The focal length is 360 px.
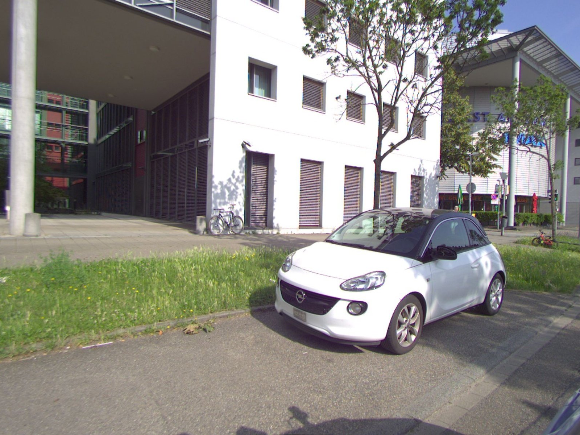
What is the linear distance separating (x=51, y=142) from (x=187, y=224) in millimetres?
32254

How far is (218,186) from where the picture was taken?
13131 millimetres

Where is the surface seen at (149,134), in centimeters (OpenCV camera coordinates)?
(-938, -533, 2418)

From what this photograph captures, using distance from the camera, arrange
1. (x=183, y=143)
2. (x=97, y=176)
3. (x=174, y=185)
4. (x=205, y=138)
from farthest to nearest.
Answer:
(x=97, y=176) > (x=174, y=185) > (x=183, y=143) > (x=205, y=138)

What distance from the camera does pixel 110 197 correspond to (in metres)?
34.1

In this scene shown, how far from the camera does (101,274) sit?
539 centimetres

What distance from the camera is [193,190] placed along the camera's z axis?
1826 centimetres

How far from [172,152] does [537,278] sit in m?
18.4

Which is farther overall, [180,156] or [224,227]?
[180,156]

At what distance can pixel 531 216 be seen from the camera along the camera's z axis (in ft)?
116

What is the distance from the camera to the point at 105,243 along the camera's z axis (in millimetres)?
9358

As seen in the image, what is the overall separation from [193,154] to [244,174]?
5.03m

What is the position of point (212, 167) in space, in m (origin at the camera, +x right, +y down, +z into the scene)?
(-2.79, -1.74, 13.00)

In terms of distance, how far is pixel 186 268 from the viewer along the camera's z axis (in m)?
6.02

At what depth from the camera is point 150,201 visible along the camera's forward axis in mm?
24244

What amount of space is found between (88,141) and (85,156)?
5.34 feet

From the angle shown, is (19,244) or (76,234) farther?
(76,234)

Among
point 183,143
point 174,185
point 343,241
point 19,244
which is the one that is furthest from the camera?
point 174,185

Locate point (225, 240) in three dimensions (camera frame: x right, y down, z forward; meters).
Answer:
(-1.99, 0.68, 11.18)

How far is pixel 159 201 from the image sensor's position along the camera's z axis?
74.6ft

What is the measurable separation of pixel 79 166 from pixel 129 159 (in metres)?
16.1

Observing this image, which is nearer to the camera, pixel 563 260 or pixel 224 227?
pixel 563 260

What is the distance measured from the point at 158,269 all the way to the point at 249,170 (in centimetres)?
923
